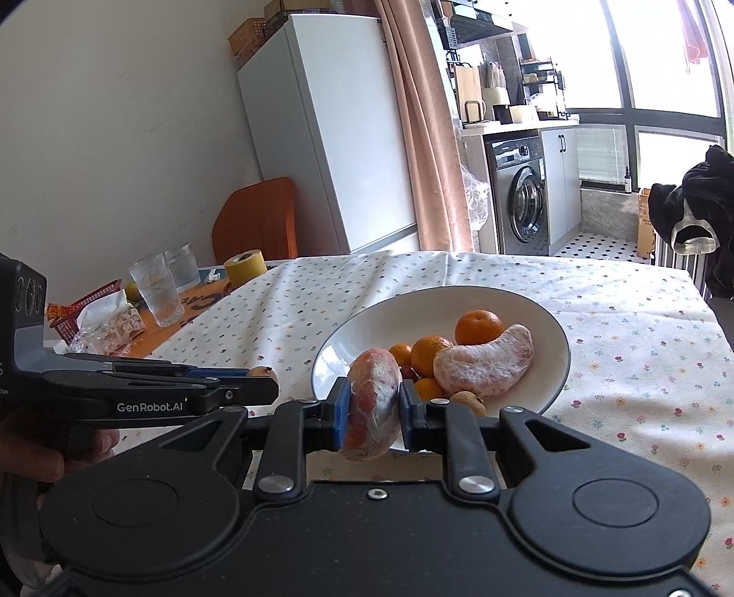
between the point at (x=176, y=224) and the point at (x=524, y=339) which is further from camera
It's the point at (x=176, y=224).
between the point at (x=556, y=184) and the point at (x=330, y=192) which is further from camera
It's the point at (x=556, y=184).
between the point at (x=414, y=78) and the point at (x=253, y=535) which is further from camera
It's the point at (x=414, y=78).
